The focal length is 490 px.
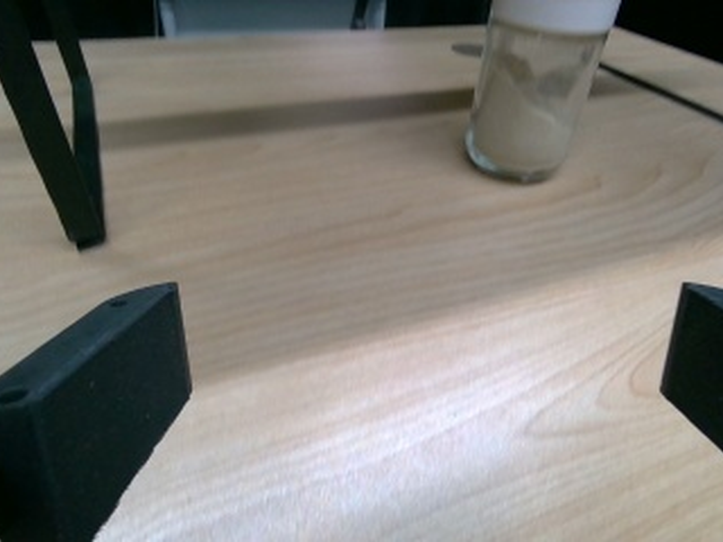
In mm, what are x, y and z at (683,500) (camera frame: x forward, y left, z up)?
(140, -94, -67)

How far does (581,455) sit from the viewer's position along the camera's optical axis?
0.151 meters

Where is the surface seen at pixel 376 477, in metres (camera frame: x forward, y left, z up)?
(0.141, -0.004, -0.060)

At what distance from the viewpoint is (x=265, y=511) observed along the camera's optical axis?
13.2cm

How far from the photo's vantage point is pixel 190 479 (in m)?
0.137

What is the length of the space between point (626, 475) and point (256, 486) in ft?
0.362

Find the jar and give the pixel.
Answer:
[538,95]

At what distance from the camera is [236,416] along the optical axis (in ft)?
0.499

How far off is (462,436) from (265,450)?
6.1cm

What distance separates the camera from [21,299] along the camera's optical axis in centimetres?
18.7

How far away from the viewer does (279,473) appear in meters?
0.140

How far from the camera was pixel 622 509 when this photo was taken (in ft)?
0.452

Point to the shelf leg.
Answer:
(50, 136)

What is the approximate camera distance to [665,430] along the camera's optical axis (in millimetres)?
158

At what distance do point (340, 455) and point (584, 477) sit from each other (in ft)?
0.242
